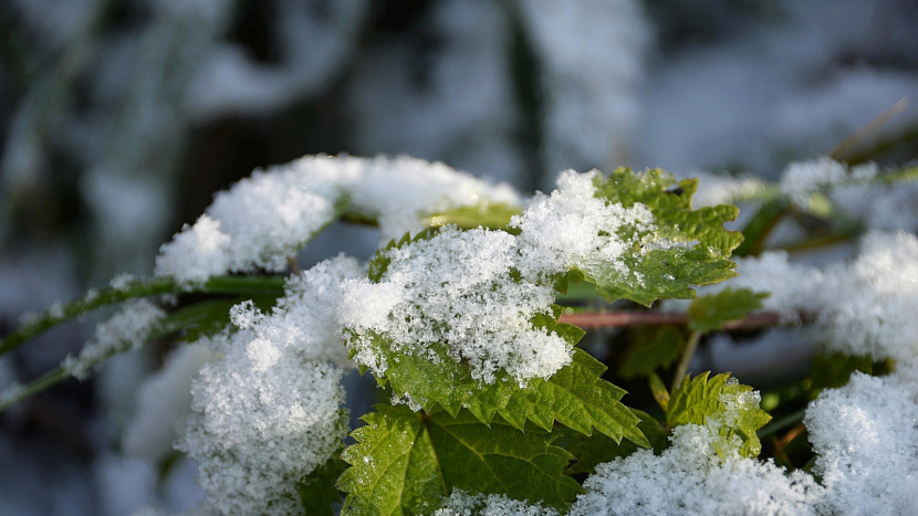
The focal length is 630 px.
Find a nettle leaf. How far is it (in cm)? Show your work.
Location: (512, 398)
Endpoints: (377, 376), (638, 420)
Span in pixels = √((638 − 377)² + (420 − 376)²) = 265 px
True span ≈ 3.8 cm
Depth = focal length × true span ÷ span in pixels = 630 × 3.8 ÷ 265 = 9.0 cm
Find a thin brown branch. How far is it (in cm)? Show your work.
Location: (676, 319)
Endpoints: (559, 319), (811, 319)
Span in pixels = 811 − 559 = 252 px
True span ≈ 5.0 cm
Depth = focal length × true span ÷ span in pixels = 630 × 5.0 ÷ 252 = 12.5 cm
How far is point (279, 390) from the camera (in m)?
0.096
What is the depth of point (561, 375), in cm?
9.4
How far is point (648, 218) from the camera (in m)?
0.105
